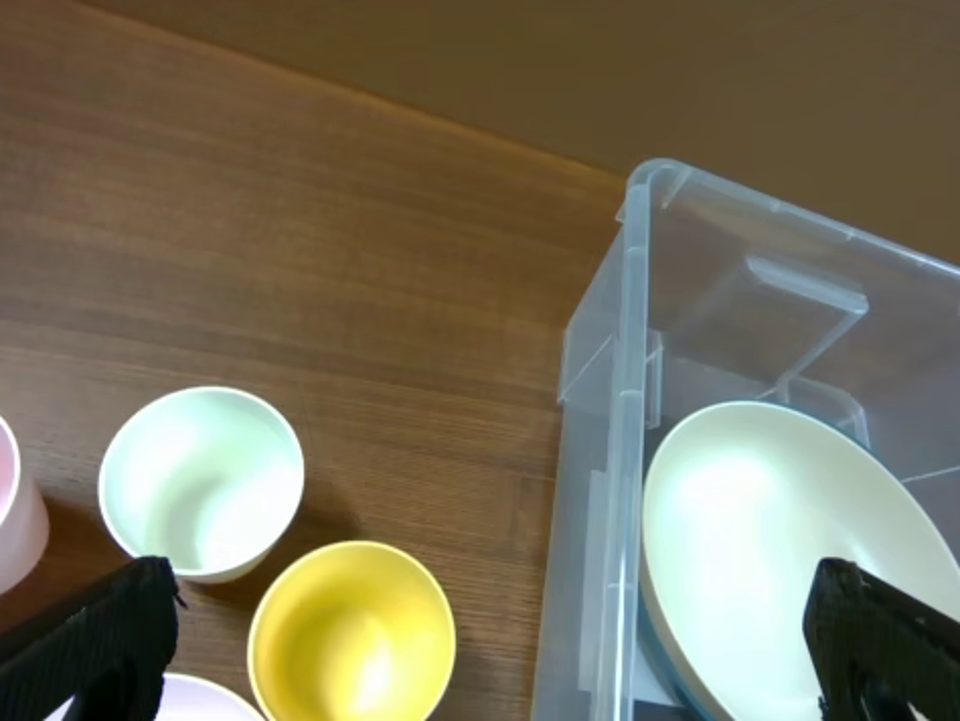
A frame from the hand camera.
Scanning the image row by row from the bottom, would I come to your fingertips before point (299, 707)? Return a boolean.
False.
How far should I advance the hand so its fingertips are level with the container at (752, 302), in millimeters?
317 millimeters or so.
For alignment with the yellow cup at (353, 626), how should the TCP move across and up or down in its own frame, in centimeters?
Move 6.9 centimeters to the left and 18.3 centimeters down.
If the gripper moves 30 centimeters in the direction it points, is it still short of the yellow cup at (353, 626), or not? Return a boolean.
False
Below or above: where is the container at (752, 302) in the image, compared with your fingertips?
In the image, the container at (752, 302) is above the fingertips.
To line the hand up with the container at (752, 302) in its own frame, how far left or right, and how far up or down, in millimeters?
To line the gripper up with the container at (752, 302) in its own frame, it should move 161 millimeters to the right and 79 millimeters down.
